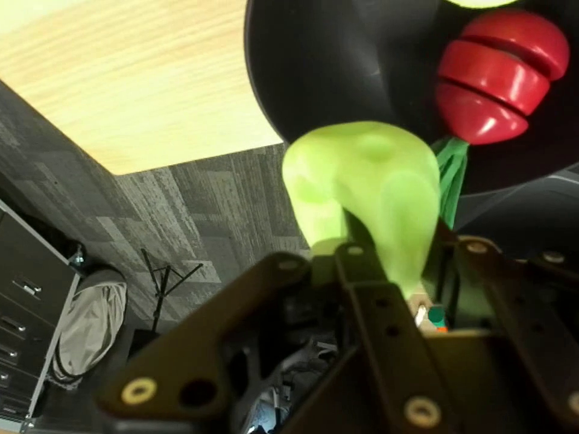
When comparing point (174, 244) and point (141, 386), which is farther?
point (174, 244)

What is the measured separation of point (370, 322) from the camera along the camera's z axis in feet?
0.285

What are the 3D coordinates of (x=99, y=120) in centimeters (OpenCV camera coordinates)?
(-12.4, -6.4, 30.2)

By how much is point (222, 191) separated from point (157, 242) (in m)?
0.627

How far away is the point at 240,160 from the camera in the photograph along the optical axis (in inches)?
66.16

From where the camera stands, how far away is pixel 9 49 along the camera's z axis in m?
0.259

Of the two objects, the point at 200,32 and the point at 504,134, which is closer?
the point at 504,134

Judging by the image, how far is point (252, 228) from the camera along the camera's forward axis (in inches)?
82.49

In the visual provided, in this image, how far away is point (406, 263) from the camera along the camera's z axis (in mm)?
136

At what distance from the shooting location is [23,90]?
286 mm

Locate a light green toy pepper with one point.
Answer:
(368, 160)

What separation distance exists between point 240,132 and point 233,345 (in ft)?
0.723

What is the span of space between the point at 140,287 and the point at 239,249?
88.6cm

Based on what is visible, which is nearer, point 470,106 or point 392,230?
point 392,230

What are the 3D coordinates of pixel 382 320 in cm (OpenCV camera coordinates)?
(1.8, 2.1, 8.7)

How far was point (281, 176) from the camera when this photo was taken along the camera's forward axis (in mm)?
1749

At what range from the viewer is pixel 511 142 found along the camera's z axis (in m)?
0.216

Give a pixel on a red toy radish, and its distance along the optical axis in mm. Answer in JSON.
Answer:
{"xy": [495, 73], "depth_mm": 178}

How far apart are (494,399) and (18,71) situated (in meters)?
0.300
